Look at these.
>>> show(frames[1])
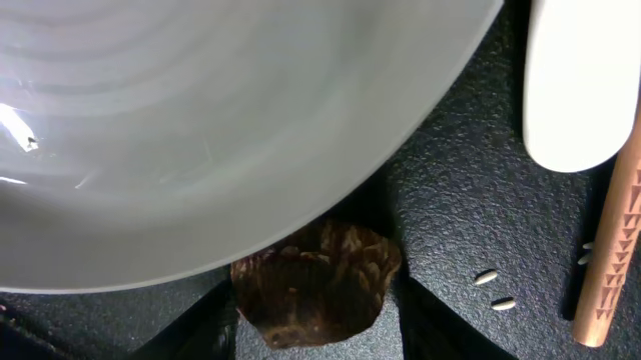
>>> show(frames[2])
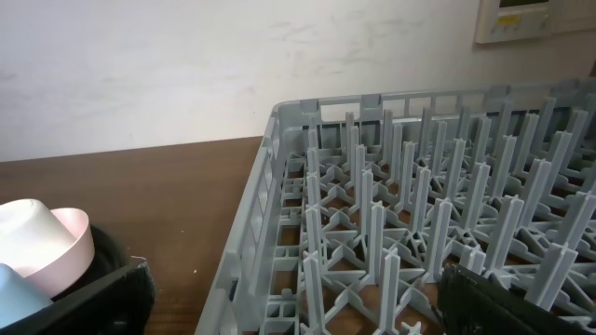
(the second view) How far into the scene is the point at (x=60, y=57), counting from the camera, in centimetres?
Its depth is about 55.4 centimeters.
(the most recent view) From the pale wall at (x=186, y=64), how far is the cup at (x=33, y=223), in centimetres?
Straight line: 36.9 centimeters.
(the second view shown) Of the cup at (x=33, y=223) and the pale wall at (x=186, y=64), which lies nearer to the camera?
Going with the cup.
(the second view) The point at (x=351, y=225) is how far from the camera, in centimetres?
The depth is 33.6 centimeters.
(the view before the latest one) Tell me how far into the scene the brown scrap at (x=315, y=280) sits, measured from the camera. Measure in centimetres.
Approximately 7.7 centimeters.
